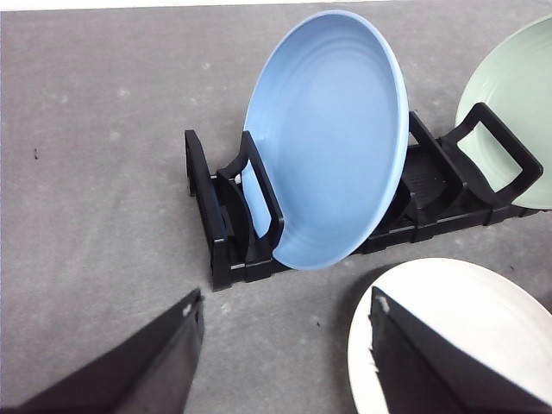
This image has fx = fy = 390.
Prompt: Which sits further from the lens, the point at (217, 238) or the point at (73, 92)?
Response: The point at (73, 92).

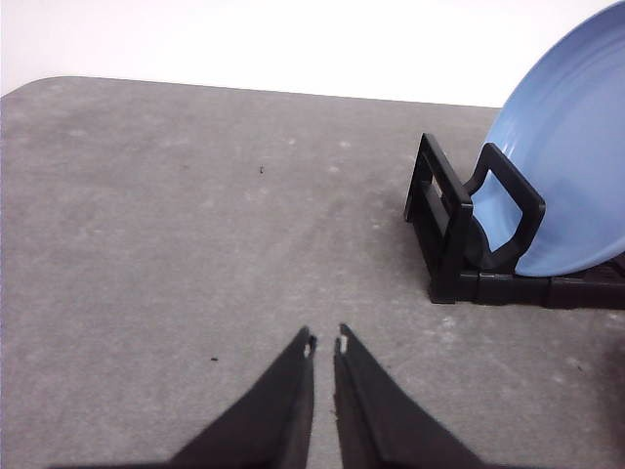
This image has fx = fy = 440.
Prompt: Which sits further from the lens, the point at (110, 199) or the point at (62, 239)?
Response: The point at (110, 199).

